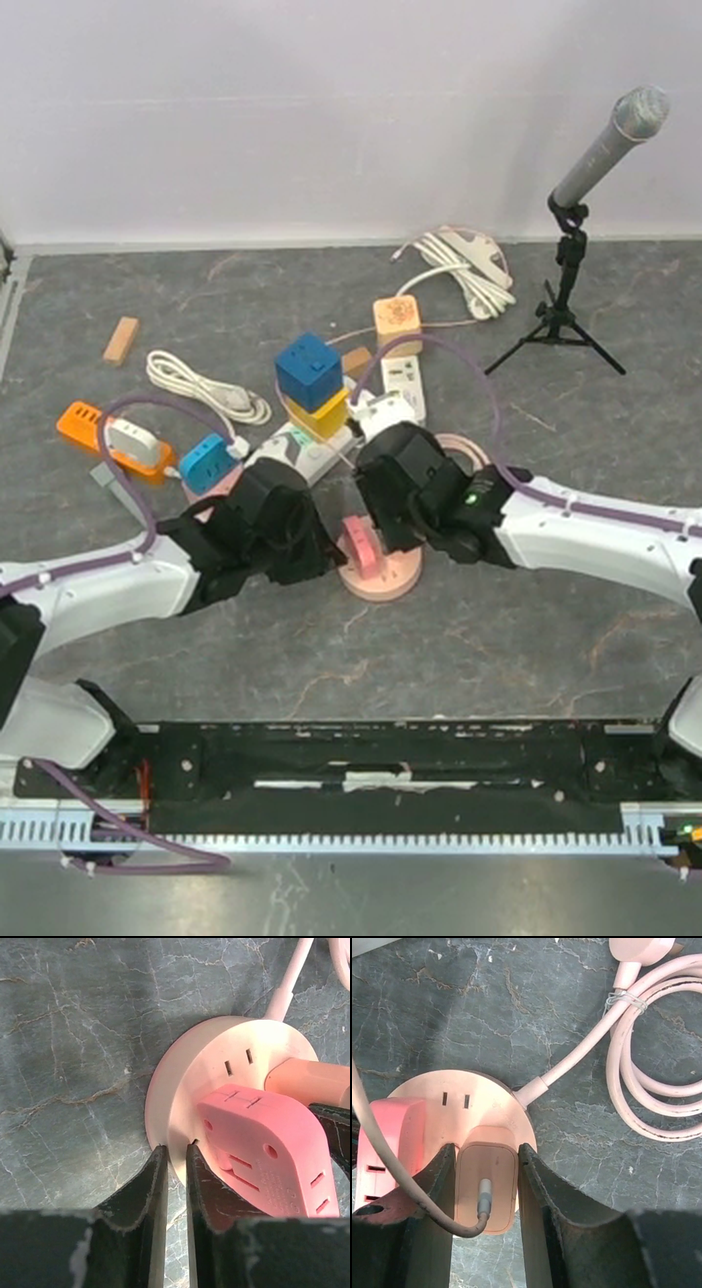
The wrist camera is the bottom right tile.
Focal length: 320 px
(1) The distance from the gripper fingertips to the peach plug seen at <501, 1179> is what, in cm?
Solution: 1.8 cm
